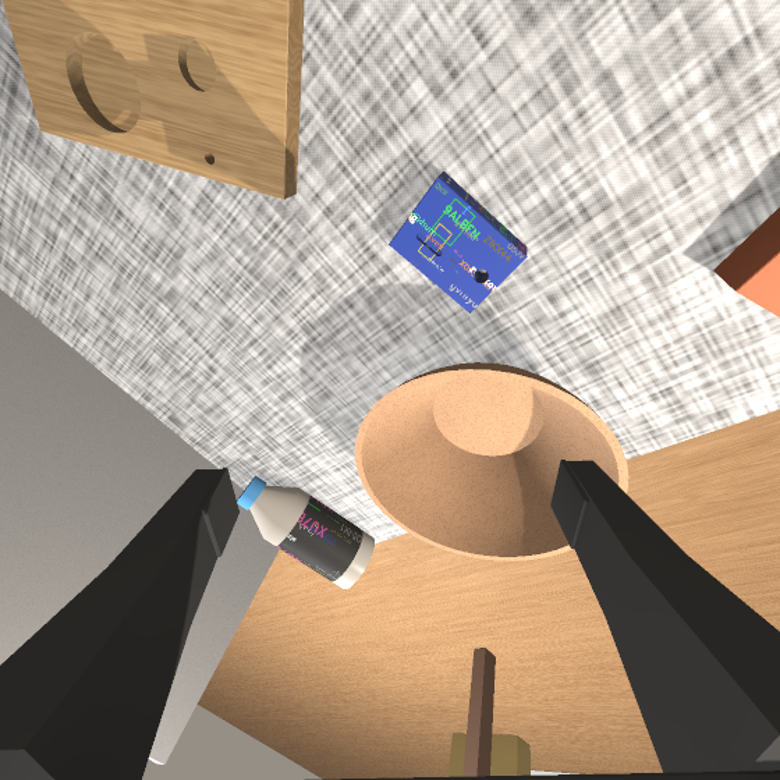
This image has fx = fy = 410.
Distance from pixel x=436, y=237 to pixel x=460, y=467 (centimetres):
18 cm
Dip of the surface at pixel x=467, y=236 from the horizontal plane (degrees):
0°
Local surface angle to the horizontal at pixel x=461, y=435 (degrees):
0°
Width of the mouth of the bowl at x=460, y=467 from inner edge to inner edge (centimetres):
15 cm
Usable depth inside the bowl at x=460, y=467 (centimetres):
6 cm
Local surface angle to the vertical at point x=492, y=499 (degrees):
32°
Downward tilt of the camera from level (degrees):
52°
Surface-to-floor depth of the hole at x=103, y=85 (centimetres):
1 cm
